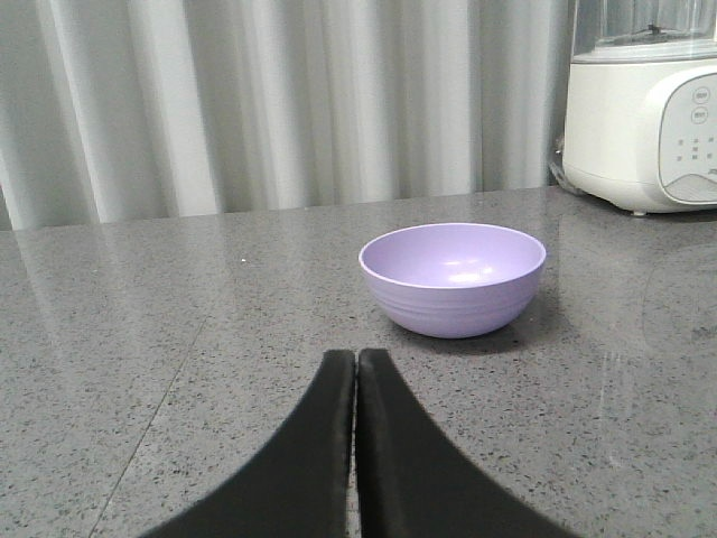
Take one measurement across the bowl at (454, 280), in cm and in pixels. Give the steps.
Actual size ≈ 11.6 cm
Endpoints: (366, 280), (538, 280)
Size in pixels = 538 - 366 = 172 px
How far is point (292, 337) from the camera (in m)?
0.431
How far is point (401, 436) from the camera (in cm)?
8.3
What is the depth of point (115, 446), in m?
0.325
